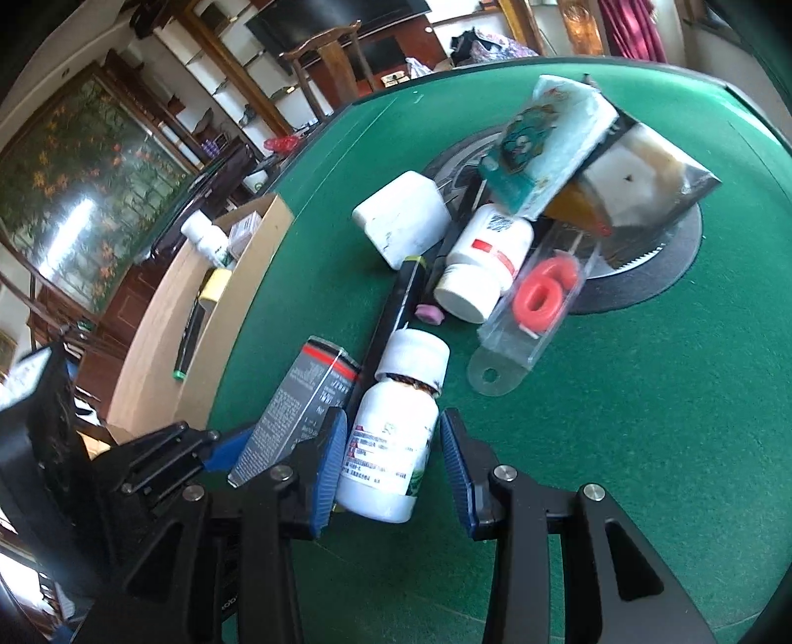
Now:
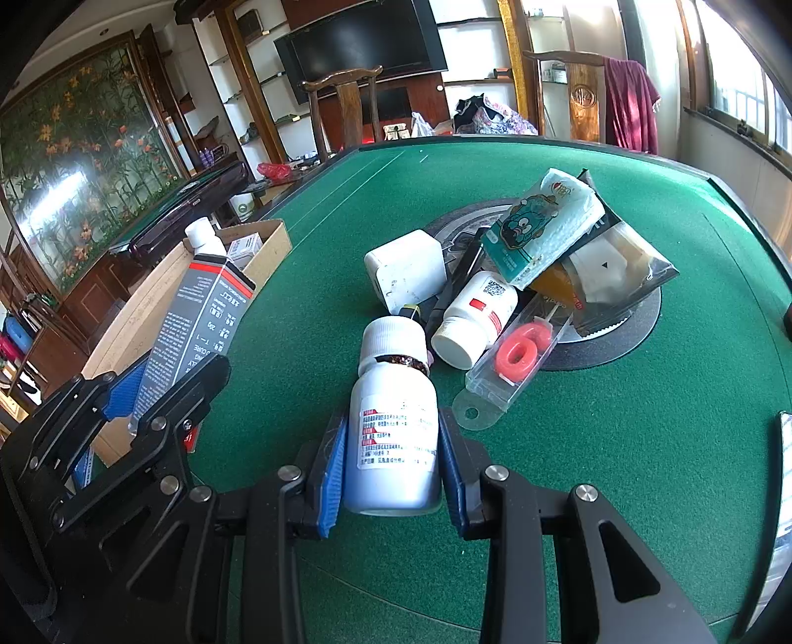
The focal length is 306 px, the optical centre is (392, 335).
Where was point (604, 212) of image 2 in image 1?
[617, 114]
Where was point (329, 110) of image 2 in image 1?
[320, 74]
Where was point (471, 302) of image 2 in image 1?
[474, 244]
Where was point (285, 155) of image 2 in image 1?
[289, 126]
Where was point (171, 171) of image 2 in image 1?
[178, 170]
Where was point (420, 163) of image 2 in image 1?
[415, 104]
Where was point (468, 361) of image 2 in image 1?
[478, 315]
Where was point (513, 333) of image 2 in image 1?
[531, 273]
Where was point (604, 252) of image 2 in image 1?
[625, 164]
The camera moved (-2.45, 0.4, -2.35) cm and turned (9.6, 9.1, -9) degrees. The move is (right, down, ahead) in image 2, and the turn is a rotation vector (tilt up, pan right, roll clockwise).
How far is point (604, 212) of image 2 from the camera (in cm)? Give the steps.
Same point in image 1: (617, 114)
Lens distortion: too large to triangulate
Depth ≈ 13.6 cm
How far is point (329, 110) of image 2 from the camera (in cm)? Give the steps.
Same point in image 1: (320, 74)
Lens distortion: too large to triangulate
Depth ≈ 201.4 cm
